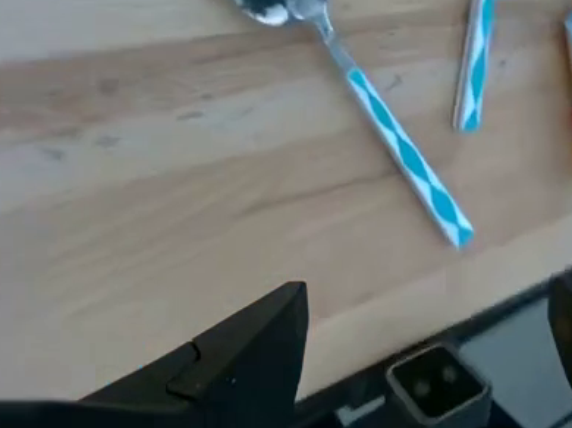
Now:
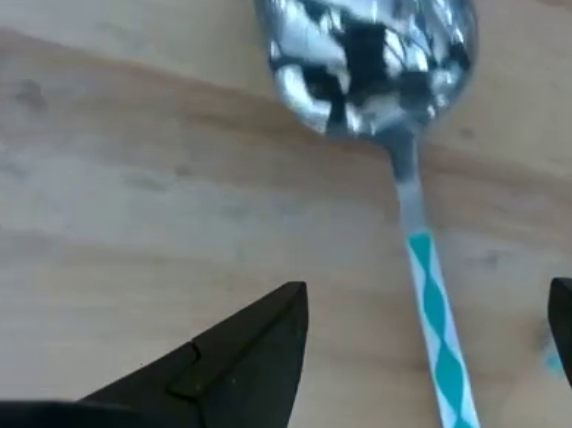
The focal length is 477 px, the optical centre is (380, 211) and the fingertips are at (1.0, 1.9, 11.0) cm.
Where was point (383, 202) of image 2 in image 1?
[319, 70]
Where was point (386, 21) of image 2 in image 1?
out of view
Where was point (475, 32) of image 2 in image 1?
out of view
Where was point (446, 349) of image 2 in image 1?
[401, 139]
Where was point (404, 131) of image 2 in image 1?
[317, 13]
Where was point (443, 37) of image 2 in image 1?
out of view
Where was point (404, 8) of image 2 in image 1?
out of view
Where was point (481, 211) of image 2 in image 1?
[376, 53]
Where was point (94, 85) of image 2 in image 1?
[138, 66]
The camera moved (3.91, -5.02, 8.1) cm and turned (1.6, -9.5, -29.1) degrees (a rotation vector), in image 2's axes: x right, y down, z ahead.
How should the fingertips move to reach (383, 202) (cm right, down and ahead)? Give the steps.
In image 1: (319, 70)
Lens distortion: small
Corrected for the turn = (319, 70) rotated by (-1.6, 9.5, 29.1) degrees = (468, 91)
Disparity in y = 91 - 202 = -111 px
Pixels from centre = 91 - 211 = -120 px
Depth = (focal length * move down - pixels from centre * move ahead) / disparity = (477 * (-5.02) - (-120) * 8.1) / (-111) = (-2394.54 - (-972)) / (-111) = -1422.54 / (-111) = 12.8 cm
Right of the camera = (x - centre x) * depth / focal length = (383 - 380) * 12.8 / 477 = 0.1 cm
Down from the camera = (y - centre y) * depth / focal length = (202 - 211) * 12.8 / 477 = -0.2 cm
Offset = (right, down, depth) - fingertips = (0.1, -0.2, 12.8) - (1.0, 1.9, 11.0) = (-0.9, -2.1, 1.8) cm
If I closed now, would that point be between the fingertips? no
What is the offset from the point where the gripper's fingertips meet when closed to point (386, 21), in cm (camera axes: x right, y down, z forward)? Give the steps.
In image 1: out of view, so can't triangulate
Depth by eye ≈ 9.8 cm
Right of the camera = (x - centre x) * depth / focal length = (386 - 380) * 9.8 / 477 = 0.1 cm
Down from the camera = (y - centre y) * depth / focal length = (21 - 211) * 9.8 / 477 = -3.9 cm
Offset = (right, down, depth) - fingertips = (0.1, -3.9, 9.8) - (1.0, 1.9, 11.0) = (-0.9, -5.8, -1.2) cm
If I closed now, would that point be between the fingertips? no
